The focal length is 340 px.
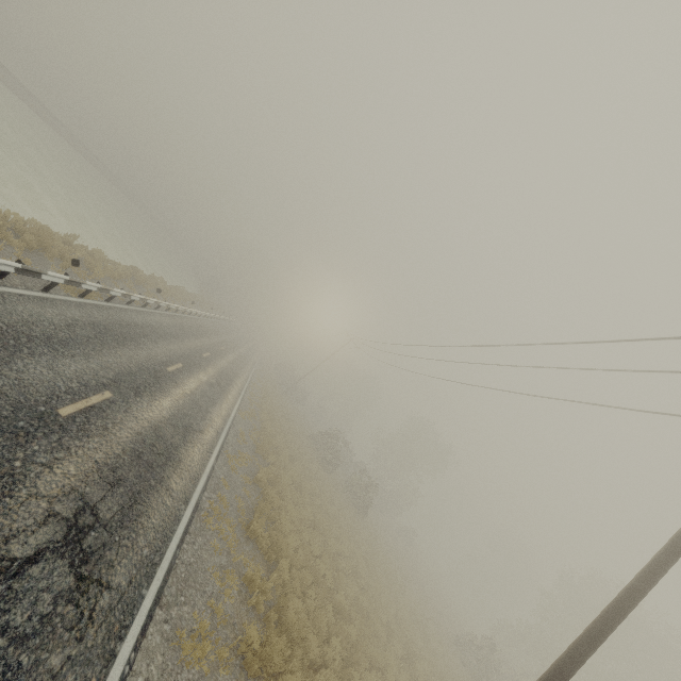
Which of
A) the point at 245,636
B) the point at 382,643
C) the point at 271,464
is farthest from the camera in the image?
the point at 271,464

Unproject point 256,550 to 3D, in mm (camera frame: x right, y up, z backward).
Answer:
(-2601, -6543, -10602)

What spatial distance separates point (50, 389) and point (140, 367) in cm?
490

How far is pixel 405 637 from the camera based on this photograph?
1644 centimetres

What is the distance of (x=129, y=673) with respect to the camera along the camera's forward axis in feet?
16.0

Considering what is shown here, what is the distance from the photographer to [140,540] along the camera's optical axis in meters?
6.59

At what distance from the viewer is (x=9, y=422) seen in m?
5.80

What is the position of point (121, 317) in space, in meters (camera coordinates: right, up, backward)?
(-9.15, 0.96, -14.24)

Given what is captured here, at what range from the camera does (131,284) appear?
20141mm

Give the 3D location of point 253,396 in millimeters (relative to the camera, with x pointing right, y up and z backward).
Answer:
(-7159, -4612, -28109)

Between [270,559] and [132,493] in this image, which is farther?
[270,559]

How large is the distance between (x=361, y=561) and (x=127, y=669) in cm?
1658

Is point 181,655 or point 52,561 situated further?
point 181,655

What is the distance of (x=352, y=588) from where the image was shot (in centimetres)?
1535

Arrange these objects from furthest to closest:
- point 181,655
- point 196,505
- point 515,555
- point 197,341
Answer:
point 515,555
point 197,341
point 196,505
point 181,655

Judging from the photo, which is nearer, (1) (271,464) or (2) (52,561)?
(2) (52,561)

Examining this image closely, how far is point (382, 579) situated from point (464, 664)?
912 centimetres

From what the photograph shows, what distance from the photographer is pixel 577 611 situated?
30.0m

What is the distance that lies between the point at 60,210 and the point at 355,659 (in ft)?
88.6

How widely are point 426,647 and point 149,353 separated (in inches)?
833
